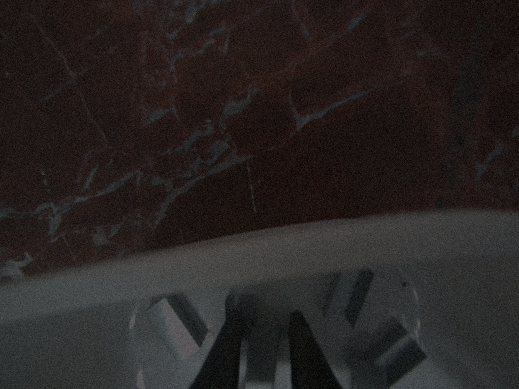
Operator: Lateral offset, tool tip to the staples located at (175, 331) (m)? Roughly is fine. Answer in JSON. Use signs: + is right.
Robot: {"right_m": -0.04}
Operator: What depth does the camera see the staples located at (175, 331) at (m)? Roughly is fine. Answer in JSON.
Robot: {"value_m": 0.10}
